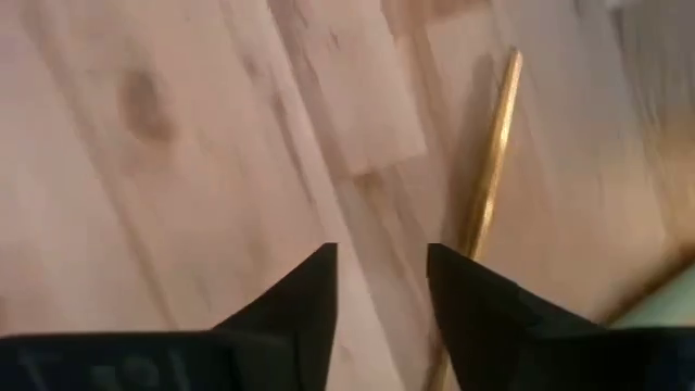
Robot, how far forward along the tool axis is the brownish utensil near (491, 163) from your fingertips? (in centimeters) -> 5.0
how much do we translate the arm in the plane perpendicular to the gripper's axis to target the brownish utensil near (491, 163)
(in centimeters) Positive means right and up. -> 4.8, 1.6
